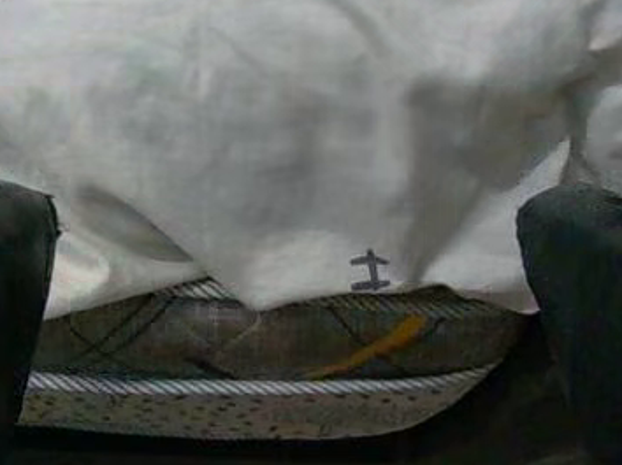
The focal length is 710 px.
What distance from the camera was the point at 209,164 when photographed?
0.29 metres

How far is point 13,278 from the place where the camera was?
0.263 ft

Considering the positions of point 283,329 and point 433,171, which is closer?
point 433,171

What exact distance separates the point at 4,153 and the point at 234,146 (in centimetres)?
10.8

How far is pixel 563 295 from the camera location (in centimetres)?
9.7

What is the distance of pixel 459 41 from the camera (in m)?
0.26

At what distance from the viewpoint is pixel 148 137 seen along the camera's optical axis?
0.941ft

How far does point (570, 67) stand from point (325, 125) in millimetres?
91

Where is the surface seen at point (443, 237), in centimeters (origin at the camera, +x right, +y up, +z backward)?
(5.6, -0.2, -31.4)

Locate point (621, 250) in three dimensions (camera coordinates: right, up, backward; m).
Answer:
(0.034, -0.002, -0.082)

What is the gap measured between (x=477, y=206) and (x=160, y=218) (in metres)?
0.13

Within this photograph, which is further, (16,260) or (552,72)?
(552,72)

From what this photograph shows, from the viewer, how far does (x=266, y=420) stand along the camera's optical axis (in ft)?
1.50

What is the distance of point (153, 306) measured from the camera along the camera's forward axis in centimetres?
34.1

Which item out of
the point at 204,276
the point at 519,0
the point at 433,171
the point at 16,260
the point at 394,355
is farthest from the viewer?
the point at 394,355

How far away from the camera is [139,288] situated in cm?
32.3

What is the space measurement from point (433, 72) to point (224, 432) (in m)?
0.30

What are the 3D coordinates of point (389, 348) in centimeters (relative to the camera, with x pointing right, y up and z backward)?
(4.1, -6.1, -39.2)

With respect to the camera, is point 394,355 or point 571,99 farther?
point 394,355

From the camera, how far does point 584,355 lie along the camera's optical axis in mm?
92

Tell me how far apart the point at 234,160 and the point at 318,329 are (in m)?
0.12

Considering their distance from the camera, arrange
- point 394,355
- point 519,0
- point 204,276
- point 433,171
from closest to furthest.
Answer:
point 519,0
point 433,171
point 204,276
point 394,355

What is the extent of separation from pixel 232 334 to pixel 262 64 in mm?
149
